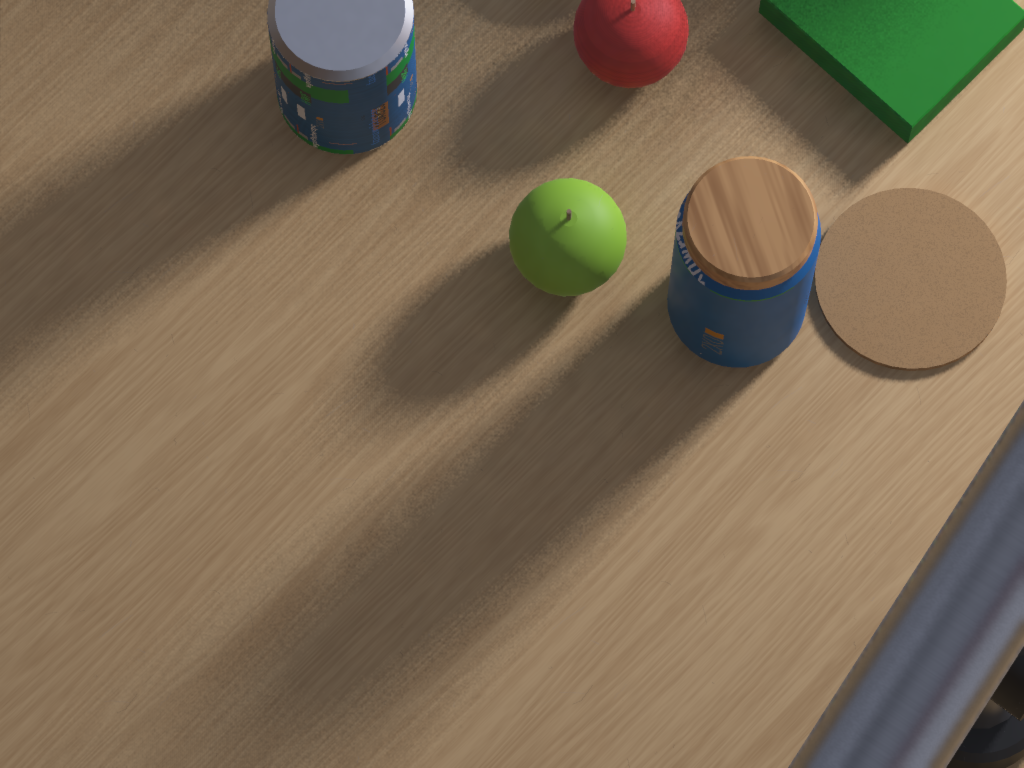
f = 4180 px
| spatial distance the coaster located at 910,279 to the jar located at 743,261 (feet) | 0.5 |
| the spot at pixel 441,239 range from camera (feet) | 7.2 |
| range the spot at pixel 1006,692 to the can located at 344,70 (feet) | 1.5 |
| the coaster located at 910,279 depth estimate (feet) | 7.1 |
